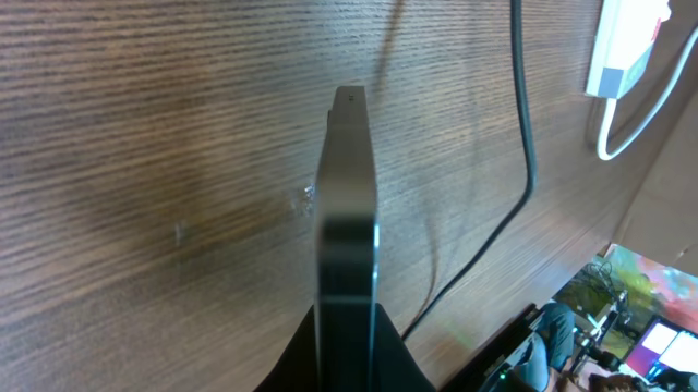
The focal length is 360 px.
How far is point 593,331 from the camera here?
184.9cm

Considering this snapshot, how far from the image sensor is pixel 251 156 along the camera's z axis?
13.0cm

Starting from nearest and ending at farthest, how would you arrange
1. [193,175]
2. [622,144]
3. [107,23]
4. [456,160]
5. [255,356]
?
[107,23]
[193,175]
[255,356]
[456,160]
[622,144]

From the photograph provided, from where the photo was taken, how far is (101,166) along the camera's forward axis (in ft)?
0.331

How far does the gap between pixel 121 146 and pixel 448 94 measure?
15.1 cm

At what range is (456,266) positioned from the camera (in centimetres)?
29.1

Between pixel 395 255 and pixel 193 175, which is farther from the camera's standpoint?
pixel 395 255

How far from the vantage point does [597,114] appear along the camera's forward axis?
347mm

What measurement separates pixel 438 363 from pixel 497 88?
297 millimetres

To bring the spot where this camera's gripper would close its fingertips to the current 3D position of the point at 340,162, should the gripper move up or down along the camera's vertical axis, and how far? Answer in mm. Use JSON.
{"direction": "up", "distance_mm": 39}

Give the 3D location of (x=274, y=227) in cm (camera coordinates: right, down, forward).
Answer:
(-3.2, 1.3, 15.1)

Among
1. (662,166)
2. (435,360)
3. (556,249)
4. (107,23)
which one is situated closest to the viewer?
(107,23)

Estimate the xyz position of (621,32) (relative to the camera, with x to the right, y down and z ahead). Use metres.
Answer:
(0.193, -0.117, 0.248)

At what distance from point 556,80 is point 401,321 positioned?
21.6 cm

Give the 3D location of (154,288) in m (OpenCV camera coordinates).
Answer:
(-0.071, 0.033, 0.128)

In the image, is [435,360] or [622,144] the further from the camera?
[622,144]

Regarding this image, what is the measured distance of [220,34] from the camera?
0.347 feet

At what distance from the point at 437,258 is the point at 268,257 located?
14.8cm

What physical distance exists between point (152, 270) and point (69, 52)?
73 millimetres

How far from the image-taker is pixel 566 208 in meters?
0.430

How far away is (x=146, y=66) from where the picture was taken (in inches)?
3.83

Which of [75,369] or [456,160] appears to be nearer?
[75,369]

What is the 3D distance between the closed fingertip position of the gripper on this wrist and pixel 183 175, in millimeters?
71

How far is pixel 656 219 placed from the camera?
0.707 metres

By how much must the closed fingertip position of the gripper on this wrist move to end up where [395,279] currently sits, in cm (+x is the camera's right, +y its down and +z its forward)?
(3.2, 2.1, 14.2)

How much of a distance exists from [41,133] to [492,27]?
0.643ft

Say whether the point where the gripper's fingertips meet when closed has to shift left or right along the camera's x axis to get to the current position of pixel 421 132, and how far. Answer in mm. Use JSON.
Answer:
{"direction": "right", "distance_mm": 39}
